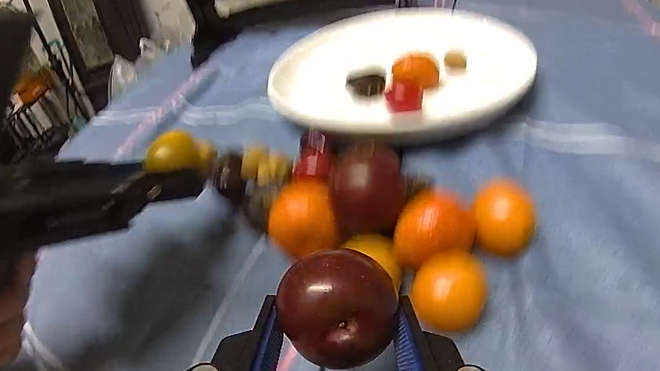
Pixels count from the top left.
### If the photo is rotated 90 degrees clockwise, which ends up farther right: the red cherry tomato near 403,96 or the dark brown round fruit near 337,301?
The red cherry tomato.

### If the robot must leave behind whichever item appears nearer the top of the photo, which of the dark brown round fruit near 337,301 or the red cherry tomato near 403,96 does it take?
The dark brown round fruit.

